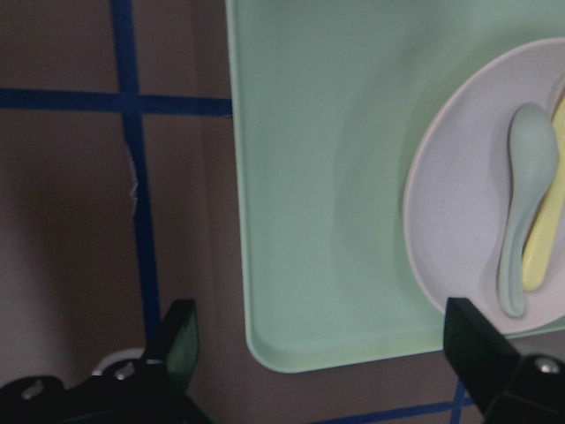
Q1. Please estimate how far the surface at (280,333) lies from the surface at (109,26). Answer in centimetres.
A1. 20.6

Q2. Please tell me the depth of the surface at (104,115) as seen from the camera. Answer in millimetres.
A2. 215

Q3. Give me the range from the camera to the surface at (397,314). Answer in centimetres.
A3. 29.9

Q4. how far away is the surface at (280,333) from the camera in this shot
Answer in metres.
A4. 0.278

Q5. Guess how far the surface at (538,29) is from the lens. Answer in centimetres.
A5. 26.4

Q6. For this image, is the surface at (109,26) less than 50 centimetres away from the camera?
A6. yes

